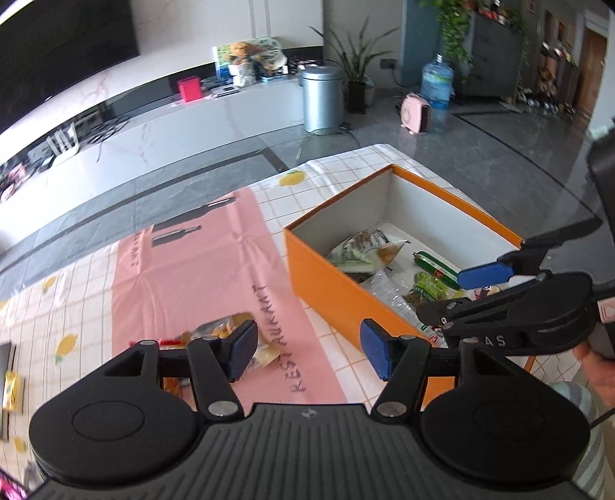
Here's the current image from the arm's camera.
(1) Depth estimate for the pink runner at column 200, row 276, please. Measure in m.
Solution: ~0.406 m
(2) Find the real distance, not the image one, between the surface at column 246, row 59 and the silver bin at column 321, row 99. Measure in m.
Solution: ~0.517 m
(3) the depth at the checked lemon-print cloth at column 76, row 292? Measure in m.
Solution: ~0.389 m
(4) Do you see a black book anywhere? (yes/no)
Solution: No
